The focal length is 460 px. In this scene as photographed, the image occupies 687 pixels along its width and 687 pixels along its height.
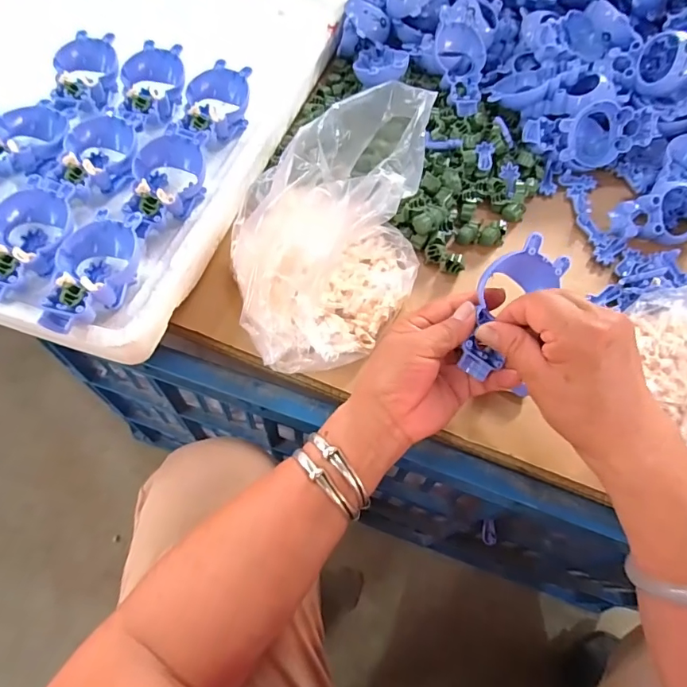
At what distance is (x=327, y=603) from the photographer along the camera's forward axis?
27.16 inches

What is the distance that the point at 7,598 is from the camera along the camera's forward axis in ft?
2.196

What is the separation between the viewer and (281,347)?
33.6cm

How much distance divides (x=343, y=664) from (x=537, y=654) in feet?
0.908

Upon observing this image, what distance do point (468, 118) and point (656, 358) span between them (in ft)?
1.017

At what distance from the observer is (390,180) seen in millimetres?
335

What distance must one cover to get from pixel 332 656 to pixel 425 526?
0.726 ft

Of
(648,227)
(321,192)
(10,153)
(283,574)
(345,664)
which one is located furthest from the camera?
(345,664)

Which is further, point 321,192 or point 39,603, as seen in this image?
point 39,603

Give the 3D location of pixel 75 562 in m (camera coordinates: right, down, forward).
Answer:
(-0.411, 0.336, 0.709)

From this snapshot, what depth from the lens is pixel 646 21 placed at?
0.544 metres

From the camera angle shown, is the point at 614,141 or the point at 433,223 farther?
the point at 614,141

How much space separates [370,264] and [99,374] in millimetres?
362

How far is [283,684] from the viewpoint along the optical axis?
327 millimetres

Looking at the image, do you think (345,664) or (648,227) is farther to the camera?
(345,664)

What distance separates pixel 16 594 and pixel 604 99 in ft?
3.234

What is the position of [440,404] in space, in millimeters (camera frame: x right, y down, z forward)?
(68, 43, 324)

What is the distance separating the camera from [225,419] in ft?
1.771

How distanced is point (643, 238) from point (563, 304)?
264 millimetres

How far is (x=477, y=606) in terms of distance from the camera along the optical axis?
0.691m

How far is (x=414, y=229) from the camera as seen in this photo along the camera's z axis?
432 millimetres

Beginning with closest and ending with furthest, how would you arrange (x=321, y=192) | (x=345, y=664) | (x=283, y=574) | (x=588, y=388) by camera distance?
(x=588, y=388)
(x=283, y=574)
(x=321, y=192)
(x=345, y=664)

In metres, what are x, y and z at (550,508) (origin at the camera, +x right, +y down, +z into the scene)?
(0.159, 0.126, 0.354)
